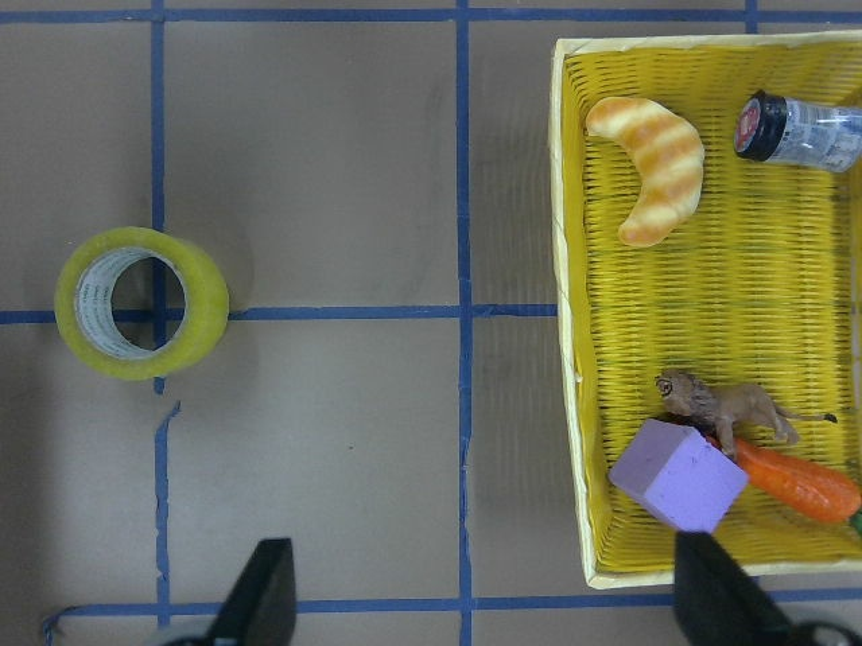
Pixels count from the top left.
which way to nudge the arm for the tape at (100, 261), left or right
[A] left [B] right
A
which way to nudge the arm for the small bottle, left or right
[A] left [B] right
B
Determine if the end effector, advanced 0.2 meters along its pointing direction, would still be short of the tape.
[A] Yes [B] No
A
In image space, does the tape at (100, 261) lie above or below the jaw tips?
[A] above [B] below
A
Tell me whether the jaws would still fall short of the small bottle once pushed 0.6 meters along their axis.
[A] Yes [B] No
B
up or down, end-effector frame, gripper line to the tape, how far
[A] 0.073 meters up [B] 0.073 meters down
A
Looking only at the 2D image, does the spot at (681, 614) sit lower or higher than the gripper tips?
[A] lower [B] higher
A
